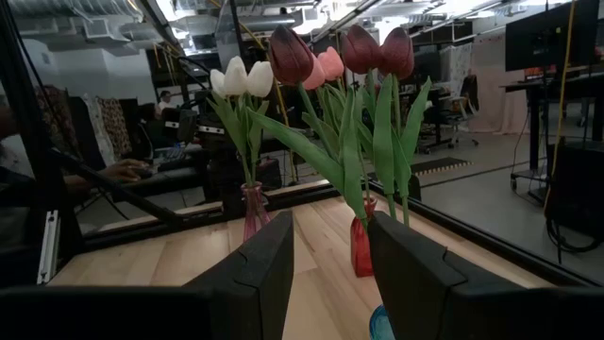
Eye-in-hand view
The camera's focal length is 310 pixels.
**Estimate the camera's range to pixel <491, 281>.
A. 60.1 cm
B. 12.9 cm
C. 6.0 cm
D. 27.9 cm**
C

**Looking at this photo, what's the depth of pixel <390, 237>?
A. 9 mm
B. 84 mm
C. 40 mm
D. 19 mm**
B

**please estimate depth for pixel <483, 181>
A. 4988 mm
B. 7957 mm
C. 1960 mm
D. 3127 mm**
D

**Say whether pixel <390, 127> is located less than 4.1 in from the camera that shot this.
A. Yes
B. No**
B

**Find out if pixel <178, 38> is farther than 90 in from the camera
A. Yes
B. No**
A

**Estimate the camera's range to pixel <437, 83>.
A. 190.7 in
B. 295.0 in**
A

